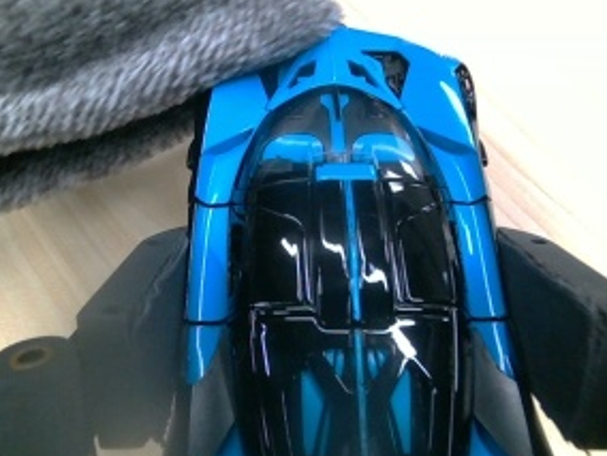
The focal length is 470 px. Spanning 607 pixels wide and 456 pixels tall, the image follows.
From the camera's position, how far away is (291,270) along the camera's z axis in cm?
7.6

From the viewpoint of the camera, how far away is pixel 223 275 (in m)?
0.08

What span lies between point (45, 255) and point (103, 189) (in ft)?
0.10

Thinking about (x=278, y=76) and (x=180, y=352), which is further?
(x=278, y=76)

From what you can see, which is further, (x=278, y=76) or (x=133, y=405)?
(x=278, y=76)

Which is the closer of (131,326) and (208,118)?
(131,326)

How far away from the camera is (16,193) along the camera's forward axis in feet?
0.42

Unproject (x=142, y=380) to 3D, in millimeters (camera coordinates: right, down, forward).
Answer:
(-23, 21, 65)

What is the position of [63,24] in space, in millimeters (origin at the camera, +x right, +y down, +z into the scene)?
(-54, -46, 103)

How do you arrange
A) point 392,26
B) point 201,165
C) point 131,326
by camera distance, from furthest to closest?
point 392,26 > point 201,165 > point 131,326

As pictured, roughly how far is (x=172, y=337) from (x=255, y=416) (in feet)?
0.06

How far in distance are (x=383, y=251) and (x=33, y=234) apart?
14.1 centimetres

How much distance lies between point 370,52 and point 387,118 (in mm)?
19

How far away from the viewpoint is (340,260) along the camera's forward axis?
0.247 feet

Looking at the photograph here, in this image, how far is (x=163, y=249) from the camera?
3.17 inches

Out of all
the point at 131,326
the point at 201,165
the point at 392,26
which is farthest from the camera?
the point at 392,26

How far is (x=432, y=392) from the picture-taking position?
72 millimetres

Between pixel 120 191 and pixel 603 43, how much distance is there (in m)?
0.21

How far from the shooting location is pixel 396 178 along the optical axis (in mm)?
82

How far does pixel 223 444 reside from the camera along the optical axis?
2.64 inches

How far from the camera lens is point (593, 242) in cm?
16.8

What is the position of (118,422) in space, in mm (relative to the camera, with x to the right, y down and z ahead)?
(-26, 27, 63)
